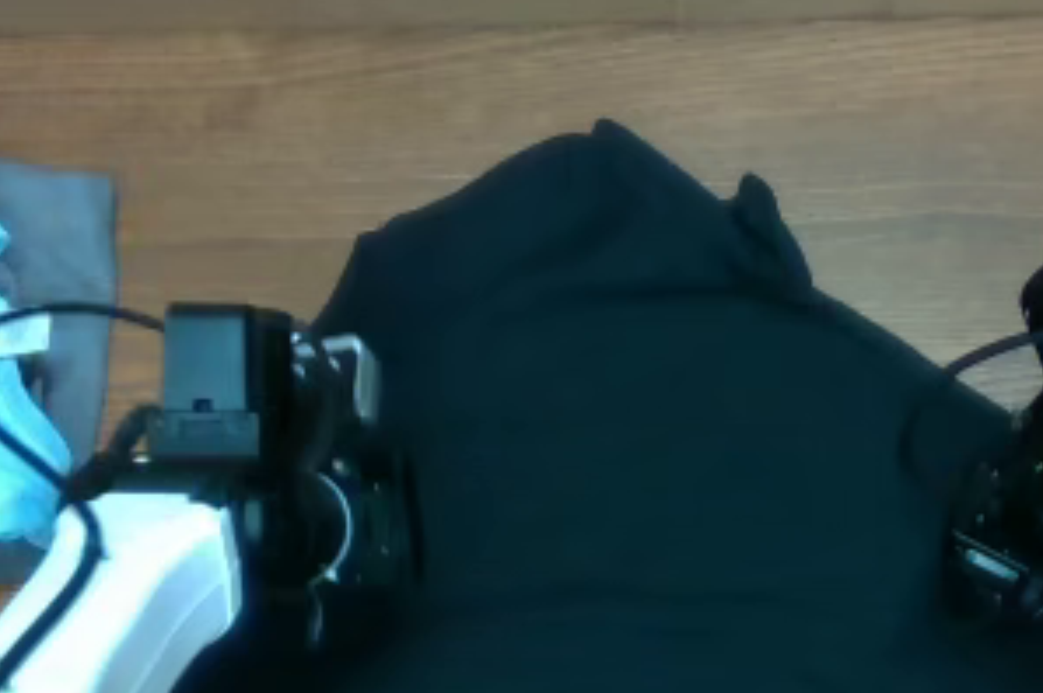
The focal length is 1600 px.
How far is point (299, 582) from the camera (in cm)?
83.2
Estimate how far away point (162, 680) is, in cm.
57.9
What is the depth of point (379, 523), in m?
0.82
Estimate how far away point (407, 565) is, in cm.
81.4
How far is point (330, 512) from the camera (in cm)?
78.4
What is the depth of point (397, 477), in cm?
81.5
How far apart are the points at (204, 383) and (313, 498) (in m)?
0.09
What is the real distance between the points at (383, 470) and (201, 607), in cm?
21.5
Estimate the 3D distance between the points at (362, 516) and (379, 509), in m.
0.01
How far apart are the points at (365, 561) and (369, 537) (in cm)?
1.3
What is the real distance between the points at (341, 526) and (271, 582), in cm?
6.9
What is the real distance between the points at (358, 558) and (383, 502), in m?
0.03
